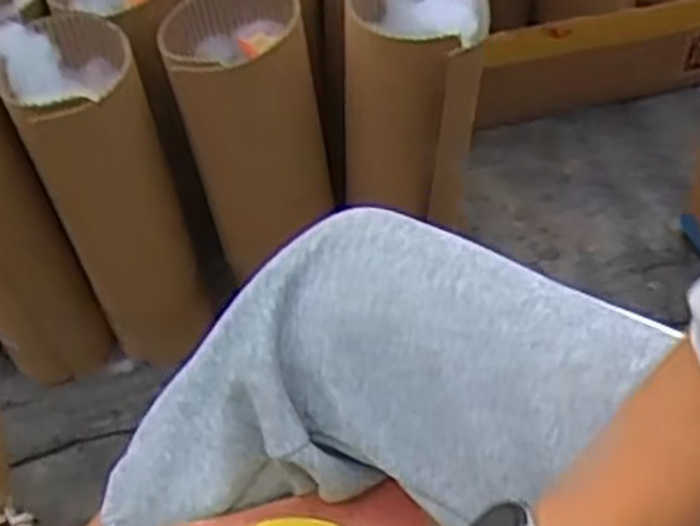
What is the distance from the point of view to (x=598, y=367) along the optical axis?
0.44m

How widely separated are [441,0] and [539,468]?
1.101ft

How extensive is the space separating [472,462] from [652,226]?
1.706 ft

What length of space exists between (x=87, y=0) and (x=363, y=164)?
0.22 metres

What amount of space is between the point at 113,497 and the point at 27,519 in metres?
0.13

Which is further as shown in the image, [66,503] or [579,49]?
[579,49]

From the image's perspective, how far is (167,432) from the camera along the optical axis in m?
0.52

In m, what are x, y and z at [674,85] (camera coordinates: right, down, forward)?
(0.340, -0.186, 1.003)

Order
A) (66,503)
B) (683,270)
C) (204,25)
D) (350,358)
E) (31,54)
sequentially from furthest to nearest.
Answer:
1. (683,270)
2. (66,503)
3. (204,25)
4. (31,54)
5. (350,358)

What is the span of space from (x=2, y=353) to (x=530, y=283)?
49.3cm

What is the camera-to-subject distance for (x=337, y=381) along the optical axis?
1.543 feet

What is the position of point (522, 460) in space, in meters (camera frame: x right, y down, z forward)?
(0.079, 0.091, 0.443)

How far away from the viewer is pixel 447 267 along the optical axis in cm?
46.3

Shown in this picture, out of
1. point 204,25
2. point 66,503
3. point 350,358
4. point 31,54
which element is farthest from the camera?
point 66,503

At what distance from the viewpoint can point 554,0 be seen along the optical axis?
1.00m

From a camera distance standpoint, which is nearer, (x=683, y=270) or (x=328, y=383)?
(x=328, y=383)

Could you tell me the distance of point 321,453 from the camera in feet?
1.58

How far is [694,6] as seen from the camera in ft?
3.00

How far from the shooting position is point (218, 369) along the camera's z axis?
1.666 ft

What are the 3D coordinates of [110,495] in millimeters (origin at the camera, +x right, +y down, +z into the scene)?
(-135, 131, 548)

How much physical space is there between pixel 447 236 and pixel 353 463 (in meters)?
0.13

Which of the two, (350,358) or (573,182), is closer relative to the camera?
(350,358)

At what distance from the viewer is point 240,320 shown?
1.655 feet
